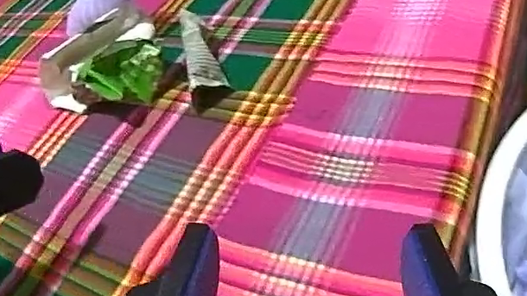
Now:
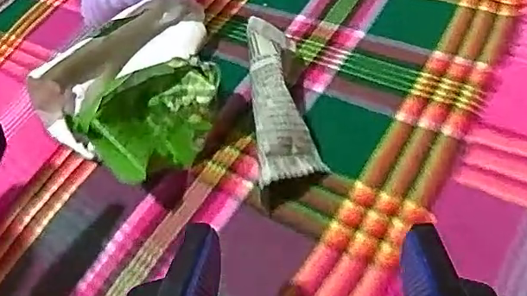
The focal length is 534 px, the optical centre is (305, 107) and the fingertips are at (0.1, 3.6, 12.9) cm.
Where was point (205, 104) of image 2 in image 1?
[156, 58]
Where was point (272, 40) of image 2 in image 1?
[197, 21]
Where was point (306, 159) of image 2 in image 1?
[218, 81]
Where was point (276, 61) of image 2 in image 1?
[199, 31]
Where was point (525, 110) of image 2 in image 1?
[354, 41]
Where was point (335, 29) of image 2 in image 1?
[238, 19]
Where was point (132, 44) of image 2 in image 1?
[107, 40]
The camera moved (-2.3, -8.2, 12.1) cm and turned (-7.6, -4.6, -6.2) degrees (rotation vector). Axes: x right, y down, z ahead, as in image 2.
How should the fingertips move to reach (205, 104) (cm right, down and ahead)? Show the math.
Match in image 1: (156, 58)
Lens distortion: small
Corrected for the turn = (156, 58) rotated by (7.6, 4.6, 6.2) degrees = (208, -27)
Shift in y = -27 − 104 = -131 px
Pixels from centre = -27 − 107 = -134 px
Depth = (focal length × move down − pixels from centre × move ahead) / shift = (534 × (-8.2) − (-134) × 12.1) / (-131) = (-4378.8 − (-1621.4)) / (-131) = -2757.4 / (-131) = 21.0 cm
Right of the camera = (x − centre x) × depth / focal length = (205 − 305) × 21.0 / 534 = -3.9 cm
Down from the camera = (y − centre y) × depth / focal length = (104 − 107) × 21.0 / 534 = -0.1 cm
From the fingertips = (right, down, depth) − fingertips = (-3.9, -0.1, 21.0) − (0.1, 3.6, 12.9) = (-4.0, -3.7, 8.1) cm
If I closed now, would that point be between the fingertips? no
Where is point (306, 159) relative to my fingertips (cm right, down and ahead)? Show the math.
Match in image 1: (218, 81)
Lens distortion: small
Corrected for the turn = (218, 81) rotated by (7.6, 4.6, 6.2) degrees = (268, 3)
Shift in y = 3 − 159 = -156 px
Pixels from centre = 3 − 107 = -104 px
Depth = (focal length × move down − pixels from centre × move ahead) / shift = (534 × (-8.2) − (-104) × 12.1) / (-156) = (-4378.8 − (-1258.4)) / (-156) = -3120.4 / (-156) = 20.0 cm
Right of the camera = (x − centre x) × depth / focal length = (306 − 305) × 20.0 / 534 = 0.0 cm
Down from the camera = (y − centre y) × depth / focal length = (159 − 107) × 20.0 / 534 = 1.9 cm
From the fingertips = (right, down, depth) − fingertips = (0.0, 1.9, 20.0) − (0.1, 3.6, 12.9) = (-0.1, -1.7, 7.1) cm
If I closed now, would that point be between the fingertips? no
